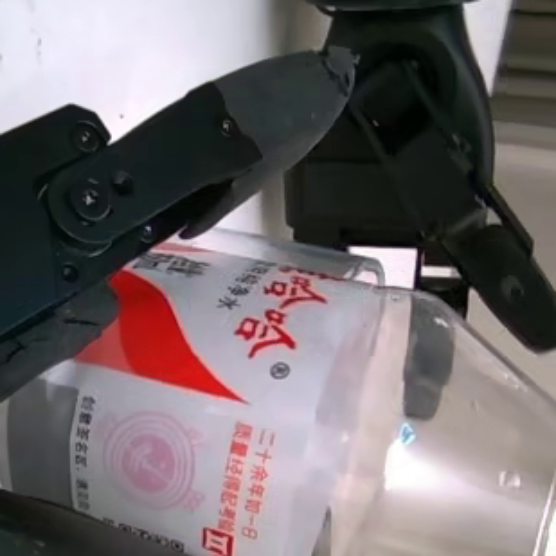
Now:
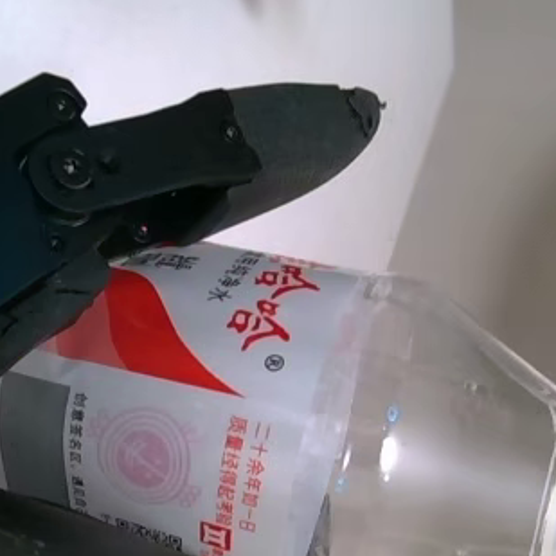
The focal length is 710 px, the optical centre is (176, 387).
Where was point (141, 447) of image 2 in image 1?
moved
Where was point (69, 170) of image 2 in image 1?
moved
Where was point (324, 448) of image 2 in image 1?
moved
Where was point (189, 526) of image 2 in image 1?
moved
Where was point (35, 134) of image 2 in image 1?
on the gripper
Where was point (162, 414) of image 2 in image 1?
moved
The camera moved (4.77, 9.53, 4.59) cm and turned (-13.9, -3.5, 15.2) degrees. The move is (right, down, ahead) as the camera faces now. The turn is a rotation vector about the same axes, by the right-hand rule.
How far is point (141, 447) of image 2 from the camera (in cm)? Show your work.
In image 1: it moved, so can't triangulate
Depth ≈ 9.8 cm
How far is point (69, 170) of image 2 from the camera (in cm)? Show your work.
In image 1: it moved, so can't triangulate
Depth ≈ 8.0 cm
